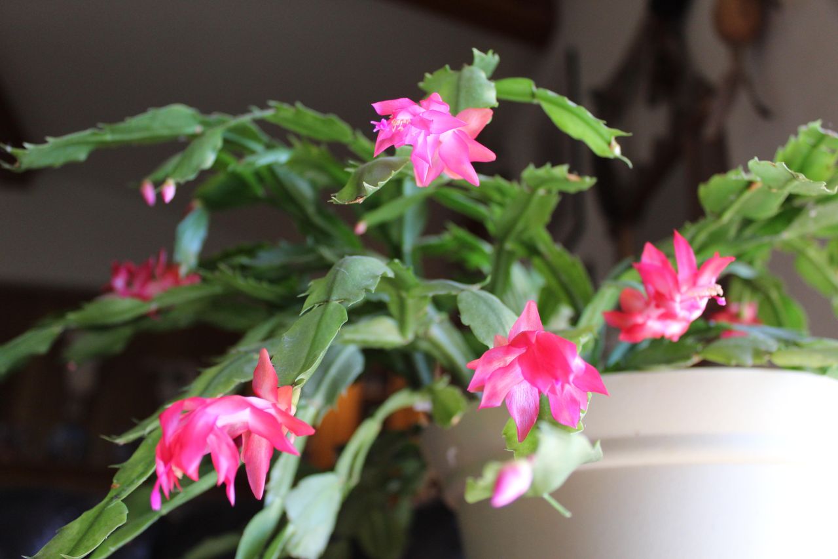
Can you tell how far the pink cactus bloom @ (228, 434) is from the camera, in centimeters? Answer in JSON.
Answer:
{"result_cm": 42.8}
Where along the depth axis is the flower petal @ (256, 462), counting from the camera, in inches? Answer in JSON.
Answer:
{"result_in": 17.1}
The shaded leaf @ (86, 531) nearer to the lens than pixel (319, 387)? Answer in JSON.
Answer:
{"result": true}
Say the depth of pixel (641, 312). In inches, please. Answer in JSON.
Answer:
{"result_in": 21.4}
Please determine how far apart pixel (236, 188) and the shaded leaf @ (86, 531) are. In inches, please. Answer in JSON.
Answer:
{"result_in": 11.3}
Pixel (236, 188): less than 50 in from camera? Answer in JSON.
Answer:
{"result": true}
